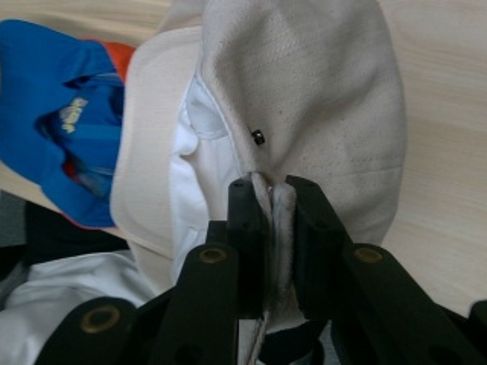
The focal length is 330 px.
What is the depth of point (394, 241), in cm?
26.9
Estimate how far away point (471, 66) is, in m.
0.234
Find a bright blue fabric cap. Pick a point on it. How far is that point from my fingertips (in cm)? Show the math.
Where the fingertips would meet: at (267, 201), depth ≈ 11.2 cm
Bright blue fabric cap: at (57, 125), depth ≈ 34.4 cm
Forward = object depth - fingertip depth = 34.4 - 11.2 = 23.2 cm
Right of the fingertips ≈ -20.1 cm
Down from the fingertips ≈ -6.6 cm
Total distance = √(forward² + right² + down²) = √(23.2² + (-20.1)² + (-6.6)²) = 31.4 cm
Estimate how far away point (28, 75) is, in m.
0.355
